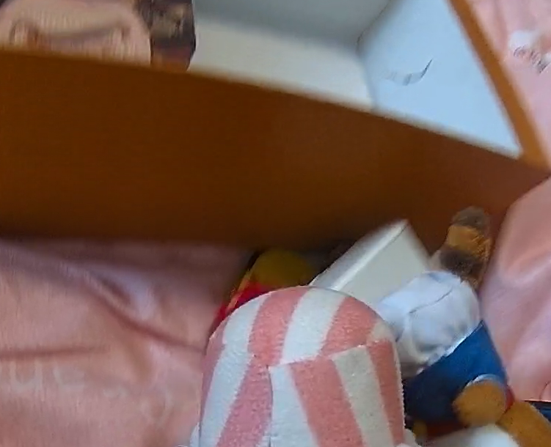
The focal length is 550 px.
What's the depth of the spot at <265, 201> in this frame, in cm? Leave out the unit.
25.2
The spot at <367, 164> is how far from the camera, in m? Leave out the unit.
0.239
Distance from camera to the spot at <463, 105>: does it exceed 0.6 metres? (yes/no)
no
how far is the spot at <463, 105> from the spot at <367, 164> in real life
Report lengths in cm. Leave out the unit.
14.1
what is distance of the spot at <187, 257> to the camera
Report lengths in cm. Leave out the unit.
27.5
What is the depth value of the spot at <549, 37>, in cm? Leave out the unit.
77.9
